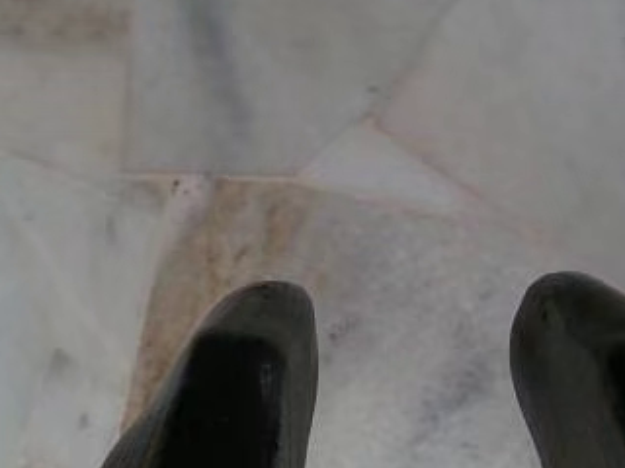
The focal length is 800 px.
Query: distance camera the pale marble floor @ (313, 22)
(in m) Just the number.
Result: 0.738
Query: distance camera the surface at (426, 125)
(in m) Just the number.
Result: 0.699
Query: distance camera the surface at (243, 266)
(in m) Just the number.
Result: 0.741
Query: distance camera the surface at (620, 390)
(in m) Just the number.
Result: 0.066
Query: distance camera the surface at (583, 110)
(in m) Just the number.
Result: 0.665
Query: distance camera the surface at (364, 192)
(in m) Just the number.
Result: 0.711
